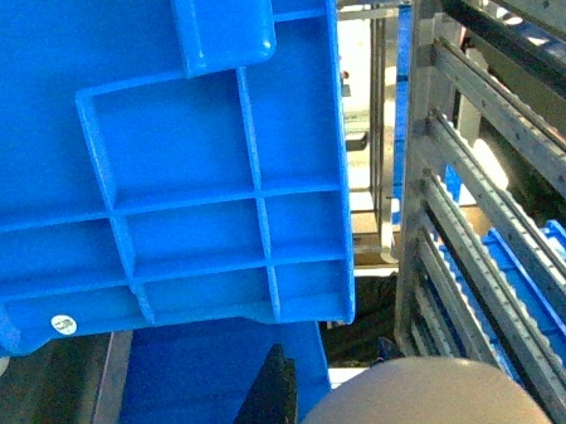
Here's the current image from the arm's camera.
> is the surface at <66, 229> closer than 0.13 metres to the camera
No.
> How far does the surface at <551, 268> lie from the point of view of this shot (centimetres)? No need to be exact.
Roughly 69 centimetres.
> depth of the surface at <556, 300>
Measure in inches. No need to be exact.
I'd say 26 inches.
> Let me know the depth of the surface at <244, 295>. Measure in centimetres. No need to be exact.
That's 19 centimetres.
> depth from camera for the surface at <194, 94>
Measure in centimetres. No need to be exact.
Approximately 16 centimetres.
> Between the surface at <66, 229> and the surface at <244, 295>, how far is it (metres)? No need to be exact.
roughly 0.07 metres
